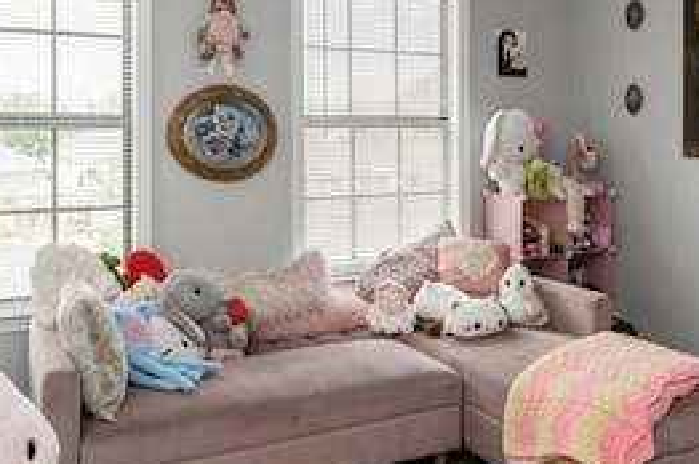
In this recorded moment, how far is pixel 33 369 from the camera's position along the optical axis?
306 cm

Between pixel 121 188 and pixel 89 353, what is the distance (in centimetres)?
109

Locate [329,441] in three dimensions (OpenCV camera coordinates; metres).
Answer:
(-0.06, 0.74, 2.98)

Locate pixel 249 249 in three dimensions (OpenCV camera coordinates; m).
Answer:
(-0.46, 0.06, 3.82)

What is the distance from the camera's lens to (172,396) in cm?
288

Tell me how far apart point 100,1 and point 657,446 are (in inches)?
112

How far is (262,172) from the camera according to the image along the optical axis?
12.5 feet

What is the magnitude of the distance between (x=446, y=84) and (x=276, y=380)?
2039 millimetres

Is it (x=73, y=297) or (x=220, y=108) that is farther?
(x=220, y=108)

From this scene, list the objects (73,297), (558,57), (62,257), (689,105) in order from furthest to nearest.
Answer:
(558,57), (689,105), (62,257), (73,297)

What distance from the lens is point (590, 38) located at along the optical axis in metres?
4.43

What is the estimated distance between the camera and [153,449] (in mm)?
2732

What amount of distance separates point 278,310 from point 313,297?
0.58 feet

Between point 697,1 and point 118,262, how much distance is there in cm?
298

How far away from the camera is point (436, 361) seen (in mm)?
3296

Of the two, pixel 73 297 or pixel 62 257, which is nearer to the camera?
pixel 73 297

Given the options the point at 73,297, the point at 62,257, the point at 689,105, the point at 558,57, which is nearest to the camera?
the point at 73,297

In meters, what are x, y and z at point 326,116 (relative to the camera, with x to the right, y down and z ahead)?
(-0.11, -0.60, 3.99)

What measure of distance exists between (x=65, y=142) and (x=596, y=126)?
112 inches

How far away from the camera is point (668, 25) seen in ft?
12.9

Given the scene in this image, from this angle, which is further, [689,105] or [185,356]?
[689,105]

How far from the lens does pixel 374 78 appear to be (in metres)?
4.11

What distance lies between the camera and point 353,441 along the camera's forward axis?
3.02 metres
